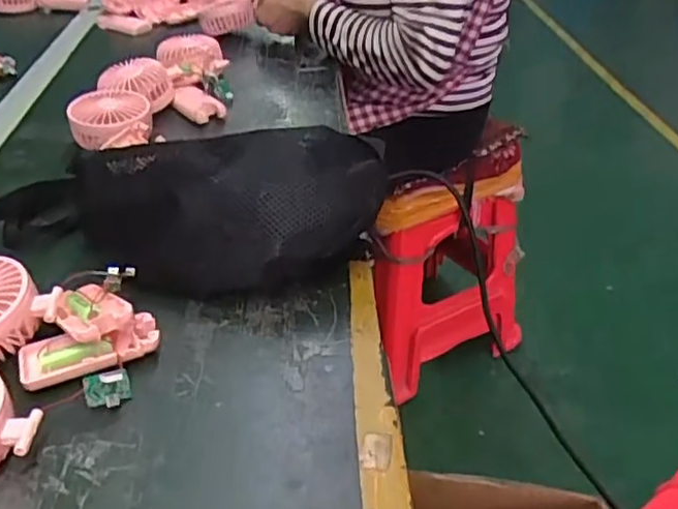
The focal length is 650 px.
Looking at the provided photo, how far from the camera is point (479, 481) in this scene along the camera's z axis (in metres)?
0.829

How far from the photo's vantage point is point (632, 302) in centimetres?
158.4

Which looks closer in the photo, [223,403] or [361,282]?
[223,403]

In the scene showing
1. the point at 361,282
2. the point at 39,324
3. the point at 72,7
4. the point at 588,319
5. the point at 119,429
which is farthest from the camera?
the point at 588,319

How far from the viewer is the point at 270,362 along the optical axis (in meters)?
0.475

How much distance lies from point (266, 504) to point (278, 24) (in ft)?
2.503

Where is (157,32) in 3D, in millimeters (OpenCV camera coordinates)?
(-281, -343, 1013)

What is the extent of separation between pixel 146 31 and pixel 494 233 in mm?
714

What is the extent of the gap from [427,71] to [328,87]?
0.461 ft

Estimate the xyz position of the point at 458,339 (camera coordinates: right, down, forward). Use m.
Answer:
(0.239, 0.171, 1.310)

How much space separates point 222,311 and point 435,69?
1.739 feet

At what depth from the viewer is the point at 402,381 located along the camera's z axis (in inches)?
49.30

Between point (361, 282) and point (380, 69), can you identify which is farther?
point (380, 69)

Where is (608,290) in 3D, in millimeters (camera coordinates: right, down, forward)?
(652, 86, 1587)

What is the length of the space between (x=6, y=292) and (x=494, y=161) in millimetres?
879

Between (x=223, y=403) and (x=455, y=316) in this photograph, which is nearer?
(x=223, y=403)

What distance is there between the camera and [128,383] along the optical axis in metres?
0.448

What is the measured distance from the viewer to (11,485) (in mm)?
394

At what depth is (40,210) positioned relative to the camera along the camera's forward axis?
61.4 centimetres

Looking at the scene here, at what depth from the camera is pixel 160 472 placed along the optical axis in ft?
1.312

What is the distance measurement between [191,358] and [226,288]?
6.4 cm

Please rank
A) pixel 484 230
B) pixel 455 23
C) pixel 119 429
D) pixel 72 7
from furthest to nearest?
pixel 484 230 → pixel 72 7 → pixel 455 23 → pixel 119 429

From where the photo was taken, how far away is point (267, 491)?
1.274 ft
